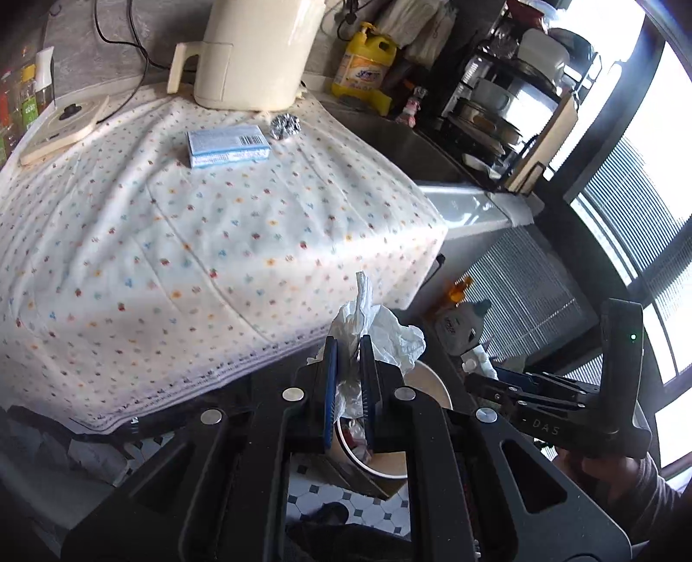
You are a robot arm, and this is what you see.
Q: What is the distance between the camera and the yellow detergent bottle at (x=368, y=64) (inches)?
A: Close to 21.6 in.
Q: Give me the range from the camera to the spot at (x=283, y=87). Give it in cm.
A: Roughly 38.1 cm from the viewpoint.
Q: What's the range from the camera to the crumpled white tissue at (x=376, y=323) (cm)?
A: Its depth is about 16.2 cm.
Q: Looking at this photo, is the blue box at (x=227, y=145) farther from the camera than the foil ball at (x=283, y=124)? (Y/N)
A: N
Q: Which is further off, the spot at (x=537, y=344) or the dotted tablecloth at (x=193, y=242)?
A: The farther one is the spot at (x=537, y=344).
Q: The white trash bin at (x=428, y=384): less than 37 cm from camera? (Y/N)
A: N
